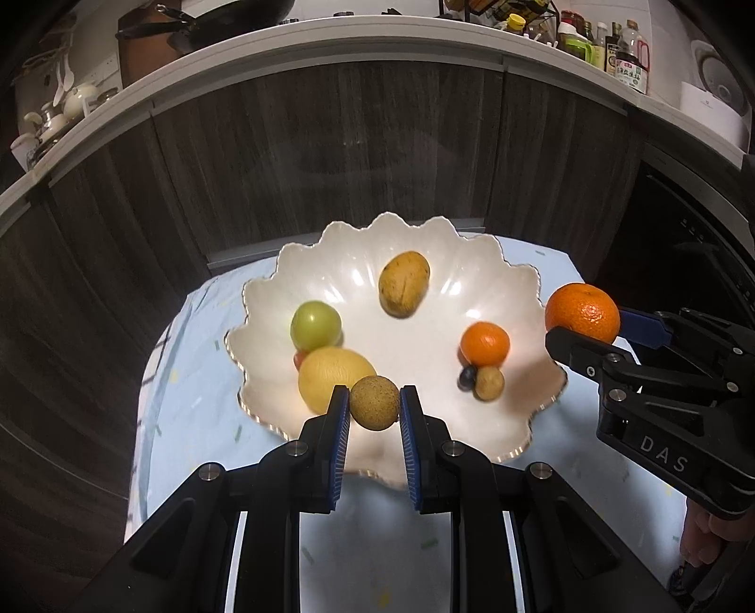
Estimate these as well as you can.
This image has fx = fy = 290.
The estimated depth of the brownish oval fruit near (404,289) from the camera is 28.8 cm.
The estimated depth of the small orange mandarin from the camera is 23.2 cm.
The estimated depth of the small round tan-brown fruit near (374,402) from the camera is 10.9 cm.
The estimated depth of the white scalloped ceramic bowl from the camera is 28.1 cm.
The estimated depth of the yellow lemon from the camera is 20.4 cm.
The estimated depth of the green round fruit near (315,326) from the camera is 24.6 cm.
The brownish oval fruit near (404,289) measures 5.2 cm across.
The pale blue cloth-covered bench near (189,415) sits 23.1 cm from the camera.
